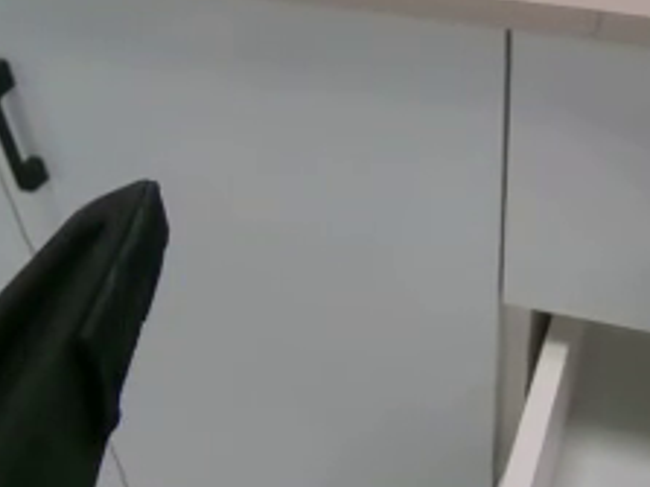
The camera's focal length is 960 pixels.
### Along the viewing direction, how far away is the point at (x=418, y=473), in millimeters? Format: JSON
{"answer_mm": 787}

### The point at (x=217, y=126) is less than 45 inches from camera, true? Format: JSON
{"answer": true}

